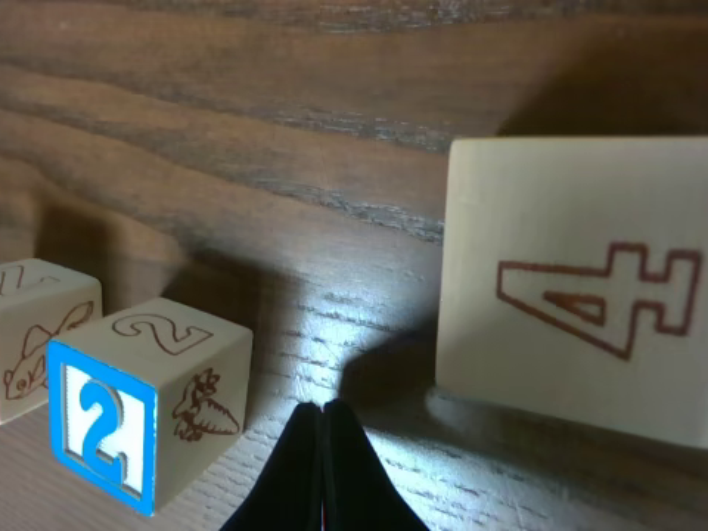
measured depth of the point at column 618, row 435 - 8 cm
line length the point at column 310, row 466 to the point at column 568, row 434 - 5 cm
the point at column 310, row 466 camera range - 7 cm
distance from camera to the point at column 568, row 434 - 8 cm
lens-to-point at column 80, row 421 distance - 9 cm
